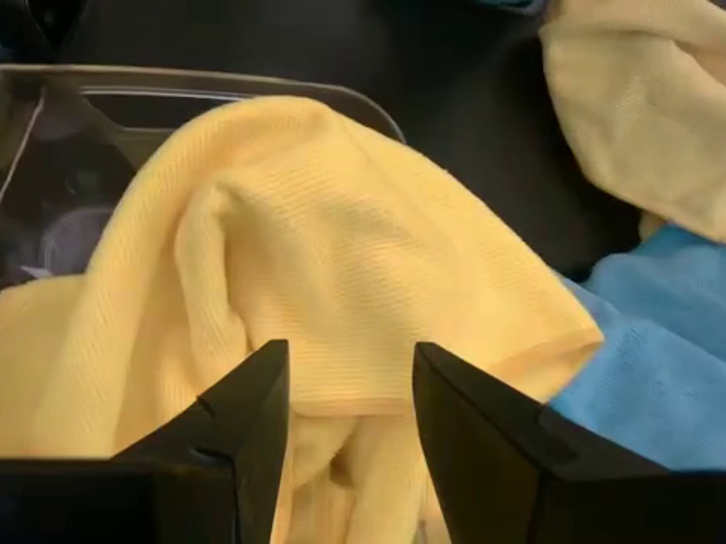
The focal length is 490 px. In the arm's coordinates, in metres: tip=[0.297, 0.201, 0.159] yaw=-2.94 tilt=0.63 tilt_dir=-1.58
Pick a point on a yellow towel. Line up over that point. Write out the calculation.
Yellow towel: at (295, 233)
Where the gripper would land: (312, 374)
Gap right in the image ≈ -0.010 m
Gap up in the image ≈ 0.043 m
Image right, in the arm's axes = (cos(yaw), sin(yaw)) = (cos(-2.94), sin(-2.94)) = (-0.980, -0.200)
Image up, in the arm's axes = (-sin(yaw), cos(yaw)) = (0.200, -0.980)
Move = gap right × image right + gap up × image up = -0.010 × (-0.980, -0.200) + 0.043 × (0.200, -0.980) = (0.018, -0.040) m
Goal = tip + move = (0.297, 0.201) + (0.018, -0.040) = (0.315, 0.161) m
Length of the move = √(0.018² + (-0.040)²) = 0.044 m
Already lined up (within 0.02 m)? 0.044 ≥ 0.02, so no
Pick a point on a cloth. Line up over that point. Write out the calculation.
Cloth: at (681, 387)
Where the gripper would land: (312, 374)
Gap right in the image ≈ 0.175 m
Gap up in the image ≈ -0.003 m
Image right, in the arm's axes = (cos(yaw), sin(yaw)) = (cos(-2.94), sin(-2.94)) = (-0.980, -0.200)
Image up, in the arm's axes = (-sin(yaw), cos(yaw)) = (0.200, -0.980)
Move = gap right × image right + gap up × image up = 0.175 × (-0.980, -0.200) + (-0.003) × (0.200, -0.980) = (-0.172, -0.032) m
Goal = tip + move = (0.297, 0.201) + (-0.172, -0.032) = (0.125, 0.169) m
Length of the move = √((-0.172)² + (-0.032)²) = 0.175 m
Already lined up (within 0.02 m)? 0.175 ≥ 0.02, so no
